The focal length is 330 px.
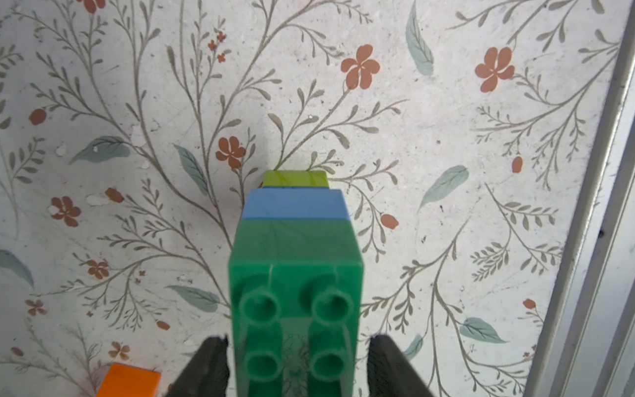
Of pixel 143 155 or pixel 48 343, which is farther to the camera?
pixel 48 343

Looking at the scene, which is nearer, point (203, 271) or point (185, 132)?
point (185, 132)

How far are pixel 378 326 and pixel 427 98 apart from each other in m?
0.129

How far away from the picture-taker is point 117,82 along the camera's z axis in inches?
5.67

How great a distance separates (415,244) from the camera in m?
0.187

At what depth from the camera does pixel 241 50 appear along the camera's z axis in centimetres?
14.1

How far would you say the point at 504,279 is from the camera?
199 millimetres

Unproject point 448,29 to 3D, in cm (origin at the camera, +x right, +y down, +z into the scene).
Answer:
(5.8, -7.1, 14.3)

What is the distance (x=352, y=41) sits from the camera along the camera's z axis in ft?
0.468

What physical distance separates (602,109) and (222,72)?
18.1cm

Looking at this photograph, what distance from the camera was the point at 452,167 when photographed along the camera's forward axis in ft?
0.556

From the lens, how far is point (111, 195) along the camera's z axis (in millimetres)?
167

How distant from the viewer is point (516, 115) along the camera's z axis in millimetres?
160

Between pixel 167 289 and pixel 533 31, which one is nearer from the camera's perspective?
pixel 533 31

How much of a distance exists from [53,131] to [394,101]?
16.3 cm

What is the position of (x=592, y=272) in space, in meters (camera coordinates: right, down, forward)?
(0.157, 0.039, 0.200)

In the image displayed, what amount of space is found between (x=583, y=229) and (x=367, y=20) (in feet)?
0.521
